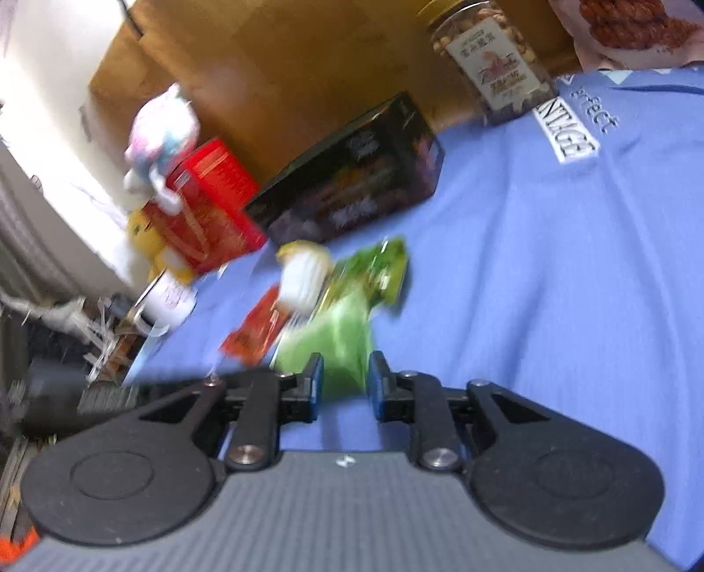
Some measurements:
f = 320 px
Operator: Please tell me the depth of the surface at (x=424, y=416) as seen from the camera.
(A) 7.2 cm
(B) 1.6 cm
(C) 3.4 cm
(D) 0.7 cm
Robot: (A) 7.2 cm
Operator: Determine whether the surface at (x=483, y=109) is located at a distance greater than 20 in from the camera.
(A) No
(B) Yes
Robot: (A) No
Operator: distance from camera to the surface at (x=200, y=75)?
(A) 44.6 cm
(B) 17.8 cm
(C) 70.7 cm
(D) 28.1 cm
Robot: (A) 44.6 cm
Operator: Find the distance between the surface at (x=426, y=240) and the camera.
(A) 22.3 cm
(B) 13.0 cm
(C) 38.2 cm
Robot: (A) 22.3 cm
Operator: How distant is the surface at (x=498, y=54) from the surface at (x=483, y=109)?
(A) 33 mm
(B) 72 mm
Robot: (B) 72 mm
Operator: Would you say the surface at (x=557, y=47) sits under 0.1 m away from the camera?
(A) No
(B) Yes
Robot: (A) No
